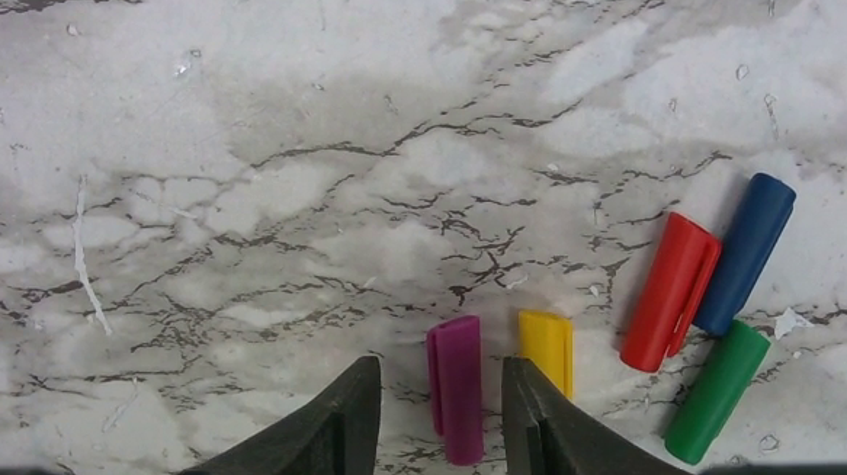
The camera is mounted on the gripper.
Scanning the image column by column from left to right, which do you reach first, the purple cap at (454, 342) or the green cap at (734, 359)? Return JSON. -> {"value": "the purple cap"}
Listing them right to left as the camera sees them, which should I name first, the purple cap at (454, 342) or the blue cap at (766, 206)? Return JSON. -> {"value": "the blue cap"}
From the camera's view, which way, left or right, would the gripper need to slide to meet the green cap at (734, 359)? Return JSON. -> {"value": "right"}
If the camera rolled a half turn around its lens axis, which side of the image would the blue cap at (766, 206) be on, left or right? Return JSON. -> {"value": "left"}
